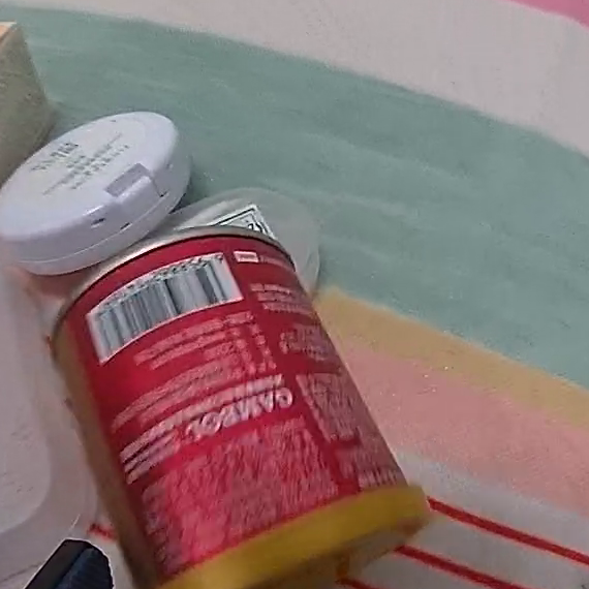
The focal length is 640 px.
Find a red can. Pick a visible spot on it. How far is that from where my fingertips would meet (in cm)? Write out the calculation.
Where the fingertips would meet: pixel (370, 545), depth ≈ 12.9 cm
Red can: pixel (251, 481), depth ≈ 9.3 cm
Ahead = object depth - fingertip depth = 9.3 - 12.9 = -3.6 cm
Right of the fingertips ≈ -1.8 cm
Down from the fingertips ≈ -2.0 cm
Straight-line distance = √(ahead² + right² + down²) = √((-3.6)² + (-1.8)² + (-2.0)²) = 4.5 cm
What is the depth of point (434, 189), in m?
0.19
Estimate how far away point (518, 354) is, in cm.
16.5
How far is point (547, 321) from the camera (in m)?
0.17
